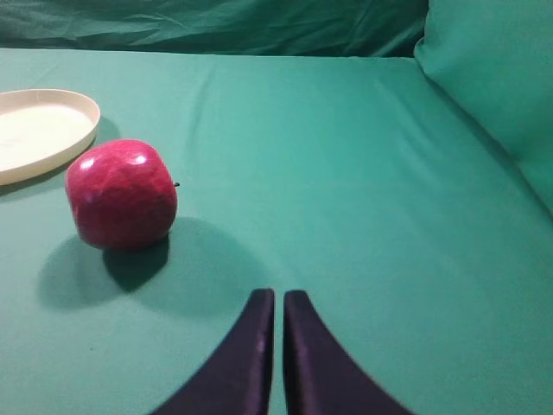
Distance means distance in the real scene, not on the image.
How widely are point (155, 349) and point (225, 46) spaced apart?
0.561 m

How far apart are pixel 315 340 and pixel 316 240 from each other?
0.826ft

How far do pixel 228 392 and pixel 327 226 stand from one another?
288 millimetres

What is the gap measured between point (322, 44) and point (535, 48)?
0.382 meters

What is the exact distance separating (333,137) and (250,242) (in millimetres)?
189

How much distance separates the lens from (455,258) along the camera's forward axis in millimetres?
328

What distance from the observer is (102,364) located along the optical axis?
257 millimetres

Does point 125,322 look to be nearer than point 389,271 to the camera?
Yes

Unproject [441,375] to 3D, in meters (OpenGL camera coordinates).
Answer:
(0.095, -0.100, -0.253)

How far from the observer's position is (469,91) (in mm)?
490

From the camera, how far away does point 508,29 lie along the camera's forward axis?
0.410 meters

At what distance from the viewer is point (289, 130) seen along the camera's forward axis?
1.586ft

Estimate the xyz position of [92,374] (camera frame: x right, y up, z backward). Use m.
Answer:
(-0.107, -0.099, -0.251)

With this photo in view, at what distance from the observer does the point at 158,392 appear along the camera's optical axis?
24.3cm

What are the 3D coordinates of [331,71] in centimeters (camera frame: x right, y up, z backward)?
(7.7, 19.1, -62.6)

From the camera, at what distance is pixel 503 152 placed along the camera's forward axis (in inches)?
17.63

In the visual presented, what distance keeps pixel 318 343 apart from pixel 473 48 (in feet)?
1.580

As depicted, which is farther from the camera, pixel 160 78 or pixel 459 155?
pixel 160 78

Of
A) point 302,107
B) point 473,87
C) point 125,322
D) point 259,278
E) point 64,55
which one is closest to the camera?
point 125,322

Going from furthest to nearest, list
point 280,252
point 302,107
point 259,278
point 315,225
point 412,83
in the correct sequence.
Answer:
point 412,83
point 302,107
point 315,225
point 280,252
point 259,278

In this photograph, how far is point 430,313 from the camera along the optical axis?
0.288 m

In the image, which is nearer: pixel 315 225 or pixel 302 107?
pixel 315 225

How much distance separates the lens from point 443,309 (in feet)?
0.955
